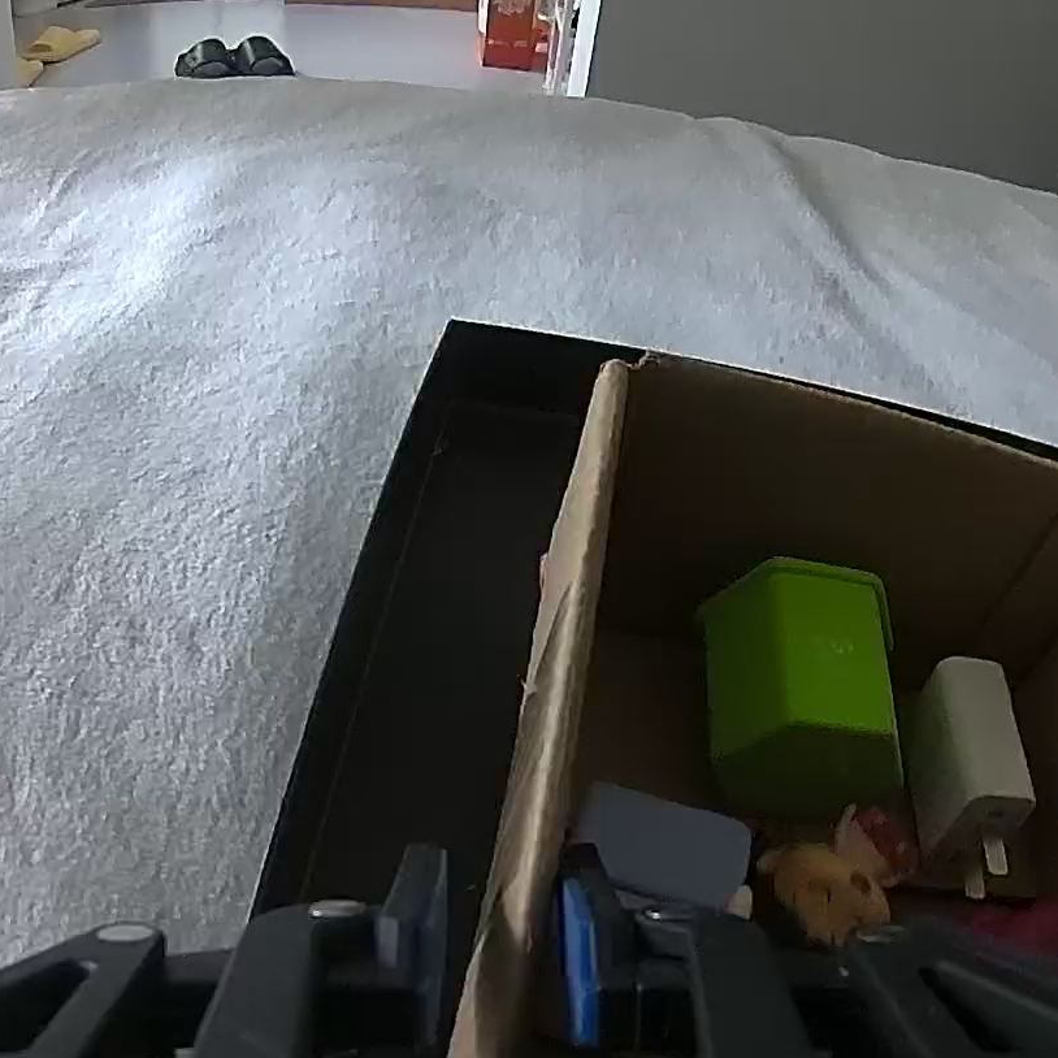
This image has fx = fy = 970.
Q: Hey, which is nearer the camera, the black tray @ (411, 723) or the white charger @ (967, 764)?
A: It looks like the white charger is nearer.
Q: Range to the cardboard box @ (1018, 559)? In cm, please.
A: It's roughly 22.4 cm from the lens.
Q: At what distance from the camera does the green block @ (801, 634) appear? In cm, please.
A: Roughly 21.5 cm from the viewpoint.
